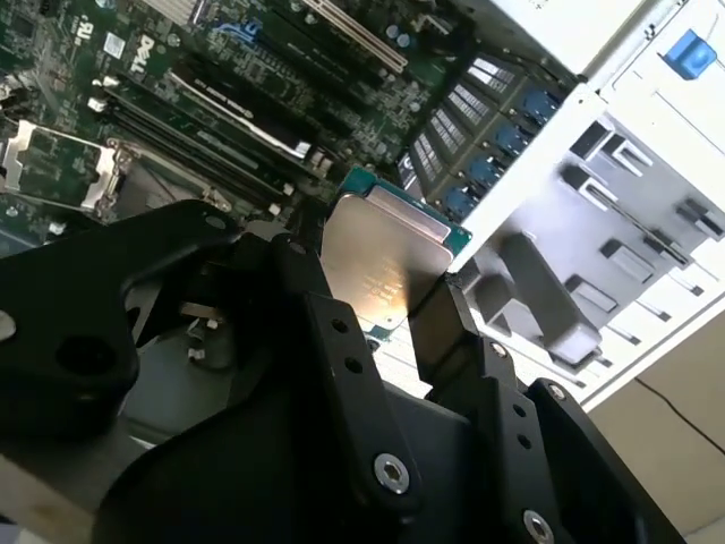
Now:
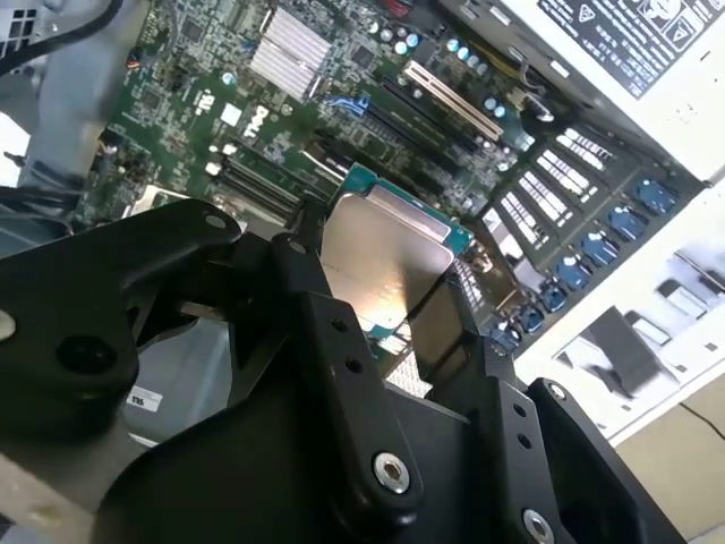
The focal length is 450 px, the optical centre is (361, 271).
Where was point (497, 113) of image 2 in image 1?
[401, 43]
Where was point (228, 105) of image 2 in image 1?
[109, 35]
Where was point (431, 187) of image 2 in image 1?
[339, 130]
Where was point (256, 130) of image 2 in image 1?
[143, 64]
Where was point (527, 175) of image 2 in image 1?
[438, 113]
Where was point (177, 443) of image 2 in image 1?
on the gripper
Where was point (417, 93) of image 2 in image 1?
[309, 18]
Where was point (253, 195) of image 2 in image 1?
[149, 139]
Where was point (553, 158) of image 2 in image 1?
[461, 90]
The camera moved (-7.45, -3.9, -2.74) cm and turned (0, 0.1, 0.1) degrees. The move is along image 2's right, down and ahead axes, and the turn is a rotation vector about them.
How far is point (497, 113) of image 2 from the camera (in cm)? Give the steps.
Match in image 1: (401, 43)
Lens distortion: small
Corrected for the turn = (401, 43) rotated by (0, -0.1, -0.1) degrees = (400, 43)
Parallax in x = 400 − 497 = -97 px
Pixels from centre = 400 − 361 = 39 px
Depth = (focal length × move right − pixels from centre × move ahead) / parallax = (450 × (-7.45) − 39 × (-2.74)) / (-97) = (-3352.5 − (-106.86)) / (-97) = -3245.64 / (-97) = 33.5 cm
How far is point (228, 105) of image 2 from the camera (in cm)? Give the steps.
Match in image 1: (109, 35)
Lens distortion: small
Corrected for the turn = (109, 35) rotated by (0, -0.1, -0.1) degrees = (108, 35)
Parallax in x = 108 − 228 = -120 px
Pixels from centre = 108 − 361 = -253 px
Depth = (focal length × move right − pixels from centre × move ahead) / parallax = (450 × (-7.45) − (-253) × (-2.74)) / (-120) = (-3352.5 − 693.22) / (-120) = -4045.72 / (-120) = 33.7 cm
